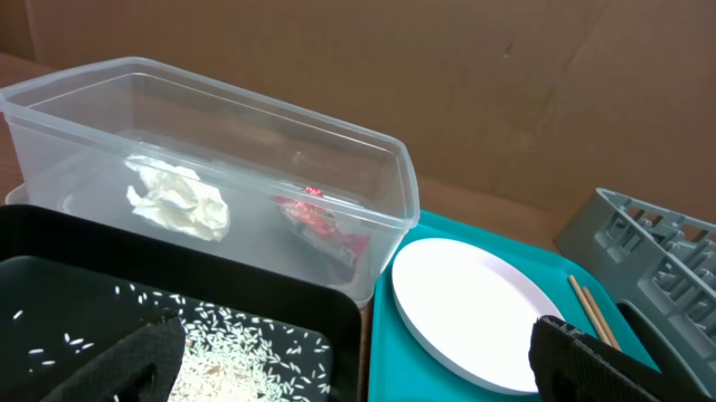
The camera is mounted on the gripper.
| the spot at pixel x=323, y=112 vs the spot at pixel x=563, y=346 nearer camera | The spot at pixel x=563, y=346. |
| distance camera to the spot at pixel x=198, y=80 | 392 mm. |
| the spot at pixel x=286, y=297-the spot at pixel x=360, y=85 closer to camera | The spot at pixel x=286, y=297. |
